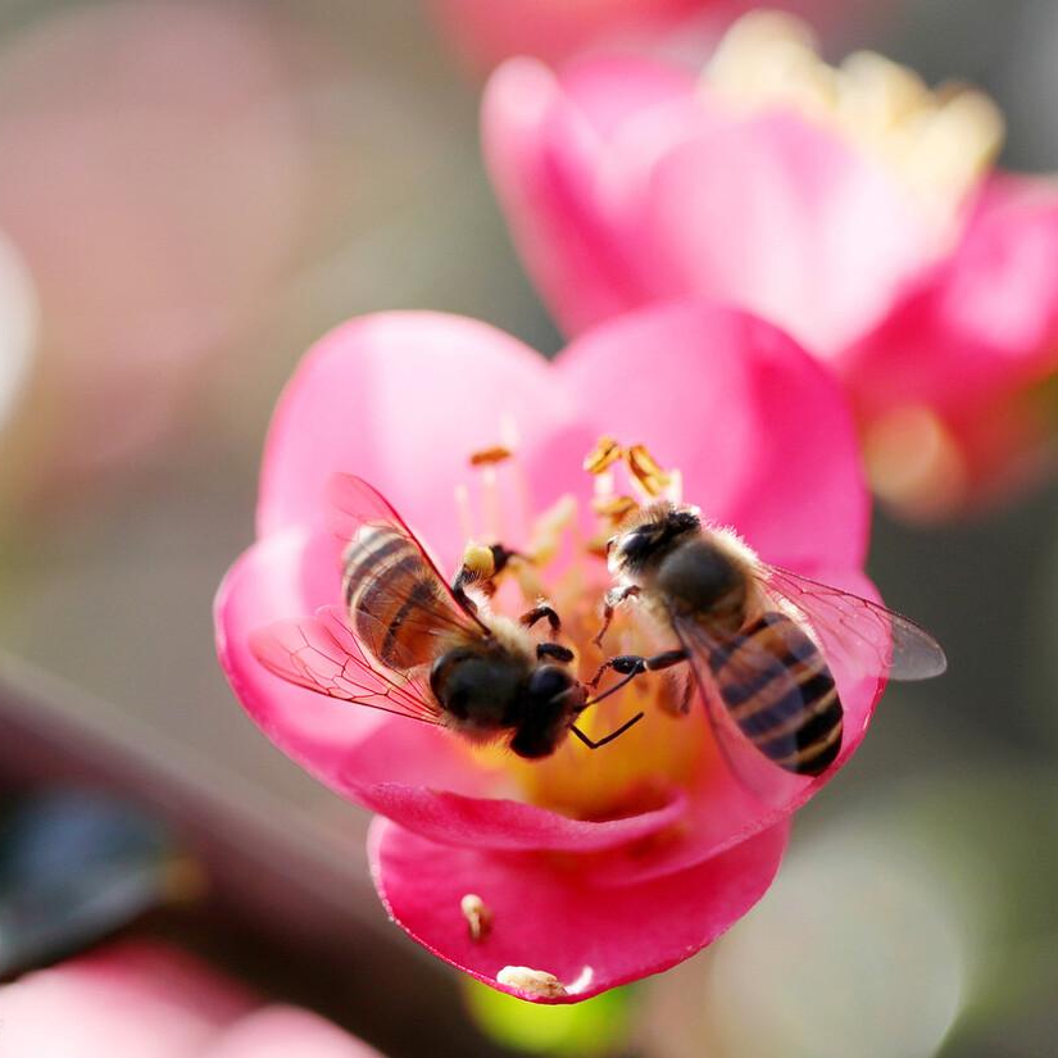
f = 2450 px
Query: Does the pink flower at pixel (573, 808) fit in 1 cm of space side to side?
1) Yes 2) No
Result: 2
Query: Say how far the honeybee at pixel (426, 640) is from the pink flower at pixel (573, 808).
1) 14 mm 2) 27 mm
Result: 1
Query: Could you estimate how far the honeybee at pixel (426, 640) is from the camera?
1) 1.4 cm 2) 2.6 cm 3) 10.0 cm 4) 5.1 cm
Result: 3
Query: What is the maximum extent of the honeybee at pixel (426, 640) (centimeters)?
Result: 1.2 cm
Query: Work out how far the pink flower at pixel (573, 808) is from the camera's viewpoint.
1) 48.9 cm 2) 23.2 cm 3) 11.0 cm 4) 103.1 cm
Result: 3
